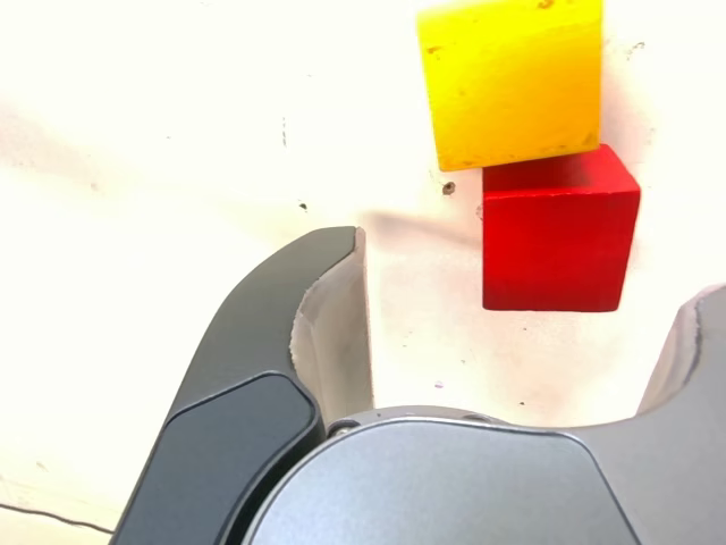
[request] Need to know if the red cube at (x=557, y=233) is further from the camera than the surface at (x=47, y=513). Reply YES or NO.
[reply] NO
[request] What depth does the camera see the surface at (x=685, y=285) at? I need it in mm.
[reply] About 166 millimetres from the camera.
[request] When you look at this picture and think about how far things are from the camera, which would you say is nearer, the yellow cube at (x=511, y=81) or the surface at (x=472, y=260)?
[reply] It looks like the yellow cube at (x=511, y=81) is nearer.
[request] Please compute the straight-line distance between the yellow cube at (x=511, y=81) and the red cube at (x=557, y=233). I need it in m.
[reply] Straight line: 0.044 metres.
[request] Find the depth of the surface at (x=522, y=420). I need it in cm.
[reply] Around 22.4 centimetres.
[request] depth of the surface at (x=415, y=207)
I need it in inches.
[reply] About 6.9 inches.
